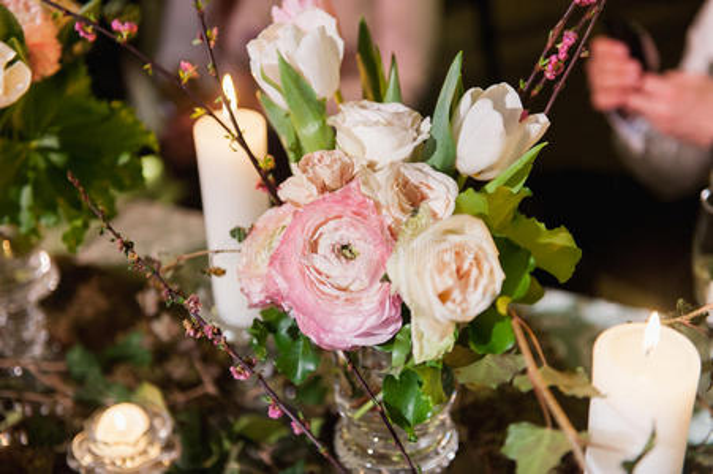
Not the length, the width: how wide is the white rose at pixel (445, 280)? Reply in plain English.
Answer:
It's about 0.059 m across.
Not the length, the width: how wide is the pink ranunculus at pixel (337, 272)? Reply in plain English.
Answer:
It's about 0.086 m across.
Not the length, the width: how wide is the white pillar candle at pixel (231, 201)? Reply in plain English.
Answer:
It's about 0.046 m across.
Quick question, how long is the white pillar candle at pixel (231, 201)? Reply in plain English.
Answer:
It's 0.172 m long.
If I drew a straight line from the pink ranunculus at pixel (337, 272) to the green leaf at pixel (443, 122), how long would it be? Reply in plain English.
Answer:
The distance is about 0.109 m.
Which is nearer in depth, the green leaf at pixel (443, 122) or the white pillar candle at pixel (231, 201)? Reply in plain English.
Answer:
It looks like the green leaf is nearer.
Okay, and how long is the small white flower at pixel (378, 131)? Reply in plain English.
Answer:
Best guess, 0.056 m.
